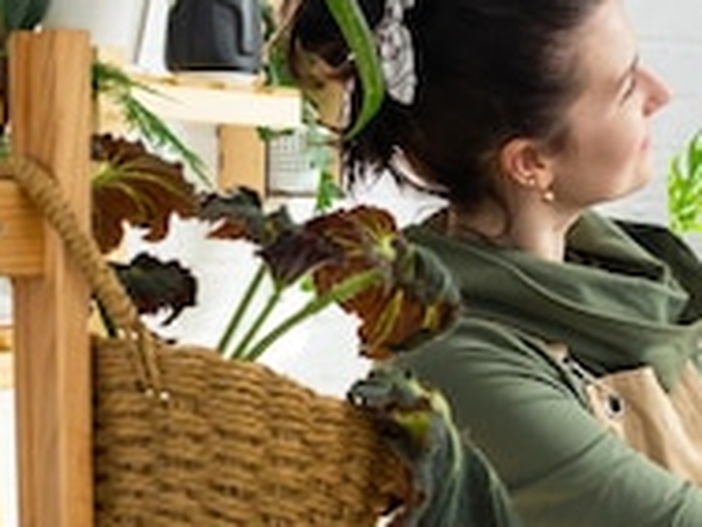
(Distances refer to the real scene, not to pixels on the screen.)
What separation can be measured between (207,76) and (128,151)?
3.41ft

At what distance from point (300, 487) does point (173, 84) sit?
1.06 m

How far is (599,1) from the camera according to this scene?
1302 millimetres

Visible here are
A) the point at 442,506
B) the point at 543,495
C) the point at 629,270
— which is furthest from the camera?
the point at 629,270

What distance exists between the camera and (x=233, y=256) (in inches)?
83.8

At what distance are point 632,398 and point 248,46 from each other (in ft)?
2.15

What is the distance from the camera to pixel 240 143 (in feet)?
6.73

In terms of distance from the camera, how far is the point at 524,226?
1349mm

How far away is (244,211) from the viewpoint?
74 centimetres

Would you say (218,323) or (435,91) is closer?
(435,91)

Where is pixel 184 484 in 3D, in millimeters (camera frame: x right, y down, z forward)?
(-68, 90, 705)

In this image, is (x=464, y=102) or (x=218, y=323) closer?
(x=464, y=102)

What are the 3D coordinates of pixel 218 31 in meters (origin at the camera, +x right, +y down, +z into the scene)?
(-0.13, -0.24, 1.78)

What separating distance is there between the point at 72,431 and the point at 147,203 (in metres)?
0.11

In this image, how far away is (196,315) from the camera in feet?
6.73

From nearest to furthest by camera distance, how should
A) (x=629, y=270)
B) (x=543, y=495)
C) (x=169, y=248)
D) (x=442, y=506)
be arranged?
(x=442, y=506), (x=543, y=495), (x=629, y=270), (x=169, y=248)

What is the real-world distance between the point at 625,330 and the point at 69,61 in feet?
2.34

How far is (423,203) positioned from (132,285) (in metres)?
1.57

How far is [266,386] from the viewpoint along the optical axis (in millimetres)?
699

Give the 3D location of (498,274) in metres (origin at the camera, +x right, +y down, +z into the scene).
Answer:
(0.11, 0.01, 1.28)

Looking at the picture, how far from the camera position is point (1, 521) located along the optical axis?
1884mm

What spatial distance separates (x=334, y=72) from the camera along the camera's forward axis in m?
1.24

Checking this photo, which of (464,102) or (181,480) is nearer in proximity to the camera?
(181,480)
